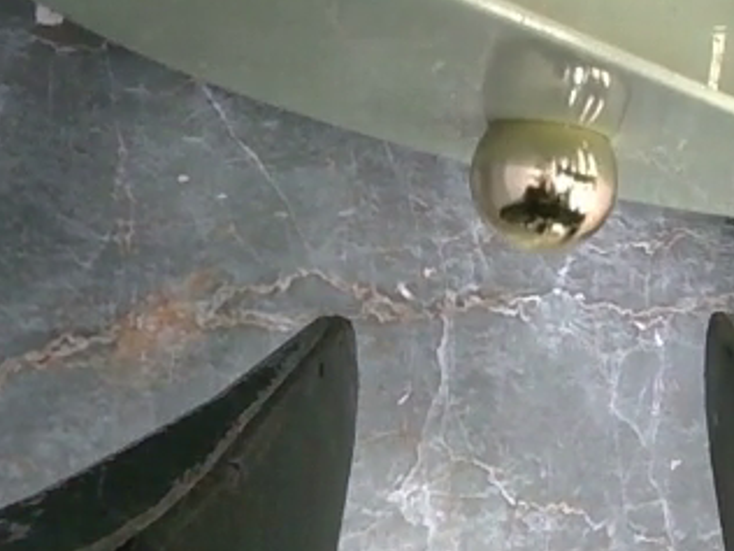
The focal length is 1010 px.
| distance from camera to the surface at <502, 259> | 22.4 cm |
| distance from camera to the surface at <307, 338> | 13.4 cm |
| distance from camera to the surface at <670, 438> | 25.5 cm |
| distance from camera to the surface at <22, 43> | 17.1 cm |
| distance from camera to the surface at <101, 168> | 17.8 cm |
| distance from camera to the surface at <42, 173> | 17.3 cm |
